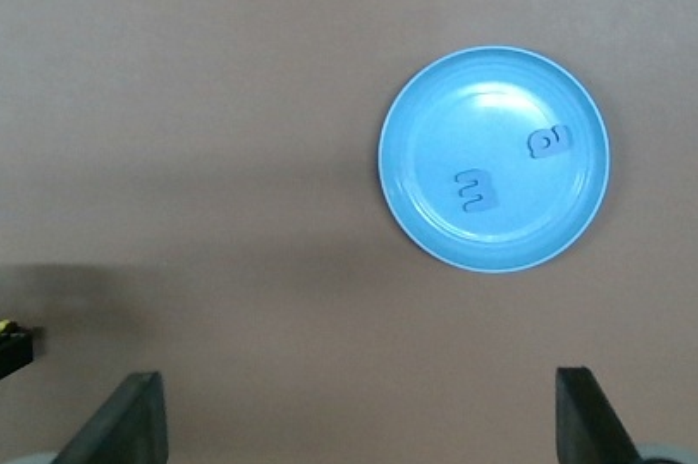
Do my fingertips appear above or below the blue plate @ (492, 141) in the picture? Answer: Below
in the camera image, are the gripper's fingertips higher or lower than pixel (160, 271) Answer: Lower
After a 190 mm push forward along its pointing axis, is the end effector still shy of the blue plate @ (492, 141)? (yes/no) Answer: Yes
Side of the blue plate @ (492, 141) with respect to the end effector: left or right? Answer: Right
